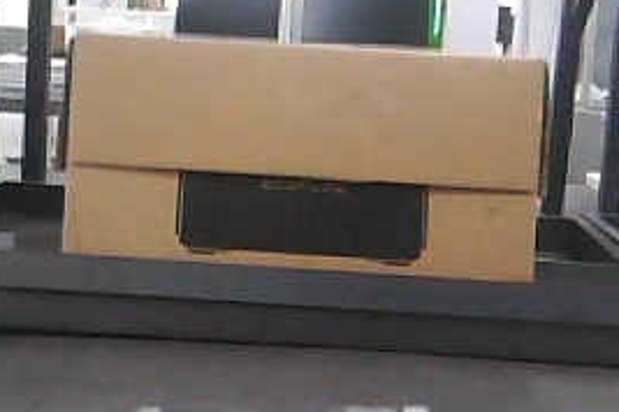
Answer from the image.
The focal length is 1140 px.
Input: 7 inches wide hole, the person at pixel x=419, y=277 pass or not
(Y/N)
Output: There isn't a person in this view.
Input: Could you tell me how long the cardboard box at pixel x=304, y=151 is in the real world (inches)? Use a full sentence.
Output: A ruler laid along the cardboard box at pixel x=304, y=151 would read about 17.8 inches.
